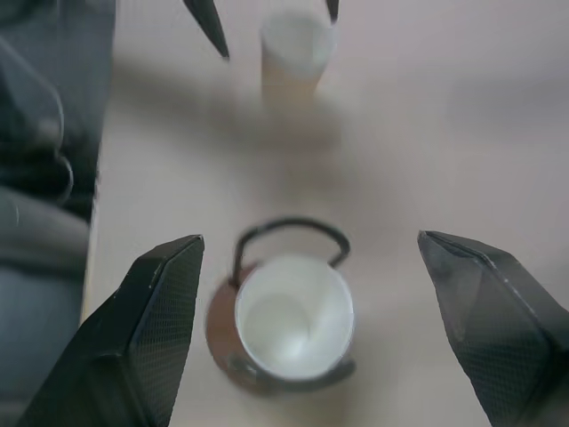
(1) Say the depth of the spot at (530, 296). Use cm.
Solution: 6.3 centimeters
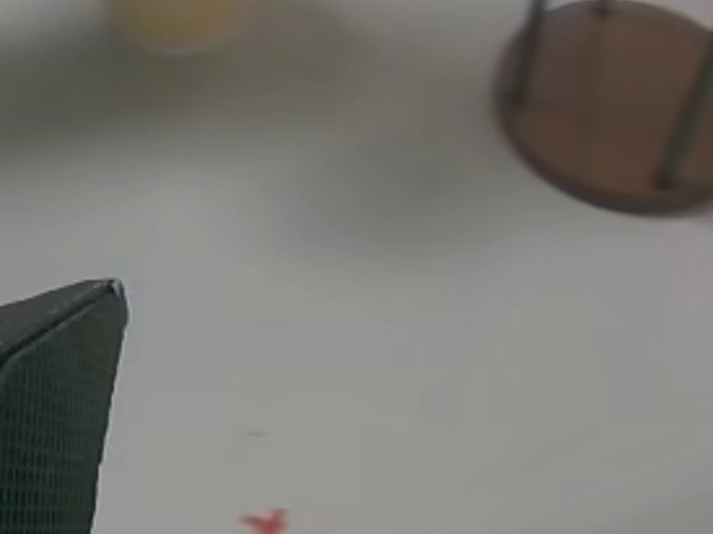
(2) Say the depth of the spot at (37, 517). Use cm.
Solution: 7.9 centimeters
